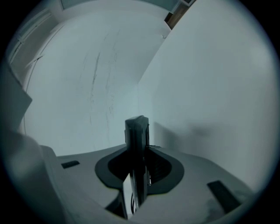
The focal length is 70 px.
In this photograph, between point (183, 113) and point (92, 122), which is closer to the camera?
point (183, 113)

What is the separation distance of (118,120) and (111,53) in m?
0.563

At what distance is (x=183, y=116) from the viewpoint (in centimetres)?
12.7

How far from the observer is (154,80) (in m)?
0.231

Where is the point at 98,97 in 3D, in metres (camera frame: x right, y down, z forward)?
(-0.282, -0.095, 0.399)

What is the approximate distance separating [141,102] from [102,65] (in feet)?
1.385

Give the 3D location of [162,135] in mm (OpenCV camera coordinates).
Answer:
(72, 80, 208)

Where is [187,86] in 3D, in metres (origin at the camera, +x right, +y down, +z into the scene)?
(0.093, -0.048, 0.109)

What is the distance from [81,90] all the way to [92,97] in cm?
11.7

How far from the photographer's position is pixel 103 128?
396 mm

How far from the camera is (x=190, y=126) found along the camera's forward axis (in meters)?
0.110

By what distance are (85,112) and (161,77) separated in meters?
0.483

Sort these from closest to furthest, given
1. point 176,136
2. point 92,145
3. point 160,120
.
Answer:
1. point 176,136
2. point 160,120
3. point 92,145

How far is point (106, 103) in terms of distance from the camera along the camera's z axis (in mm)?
410

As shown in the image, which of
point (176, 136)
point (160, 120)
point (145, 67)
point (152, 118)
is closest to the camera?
point (176, 136)

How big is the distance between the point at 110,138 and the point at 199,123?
0.461 meters

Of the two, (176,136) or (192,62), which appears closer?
(192,62)

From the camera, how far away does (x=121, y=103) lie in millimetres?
438

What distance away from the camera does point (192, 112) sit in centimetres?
10.5

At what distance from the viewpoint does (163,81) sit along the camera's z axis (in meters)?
0.181

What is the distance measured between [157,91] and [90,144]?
1.713 ft

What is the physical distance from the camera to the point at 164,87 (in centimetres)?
18.1

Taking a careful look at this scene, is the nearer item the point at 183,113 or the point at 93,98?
the point at 183,113
